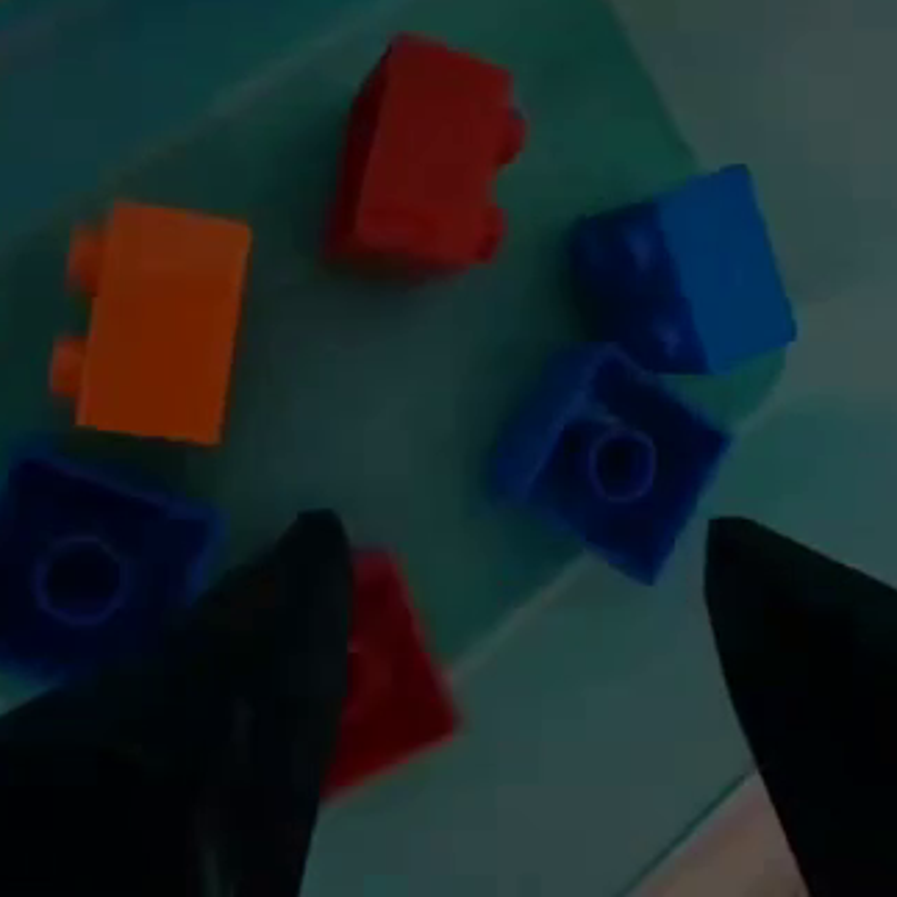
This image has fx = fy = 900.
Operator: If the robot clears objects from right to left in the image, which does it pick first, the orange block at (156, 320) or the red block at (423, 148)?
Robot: the red block
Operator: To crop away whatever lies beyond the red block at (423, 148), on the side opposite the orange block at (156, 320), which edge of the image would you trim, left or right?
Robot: right
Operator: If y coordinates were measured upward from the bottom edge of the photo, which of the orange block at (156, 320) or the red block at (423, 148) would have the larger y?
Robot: the red block
